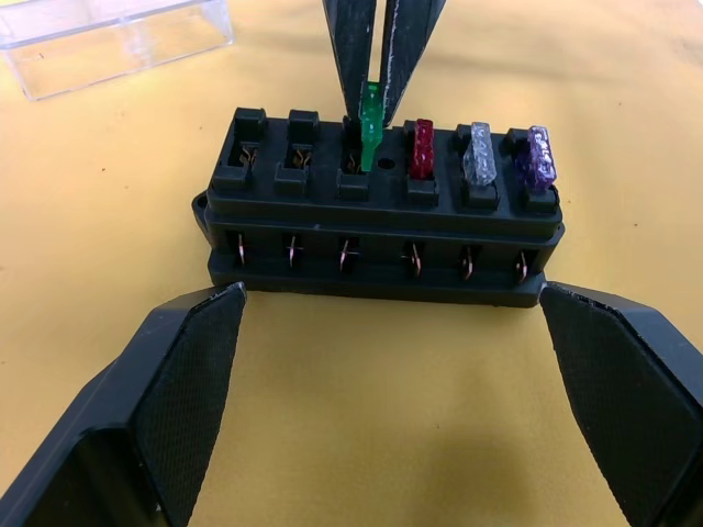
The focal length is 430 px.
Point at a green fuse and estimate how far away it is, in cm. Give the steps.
Position in the image: (371, 111)
Edges: (371, 81), (371, 166)
Apparent size = 166 − 81 = 85 px
True size ≈ 2.0 cm
Depth = focal length × true size ÷ apparent size = 430 × 2.0 ÷ 85 = 10.1 cm
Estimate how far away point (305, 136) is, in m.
0.120
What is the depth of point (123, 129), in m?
0.166
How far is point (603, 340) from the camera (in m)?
0.075
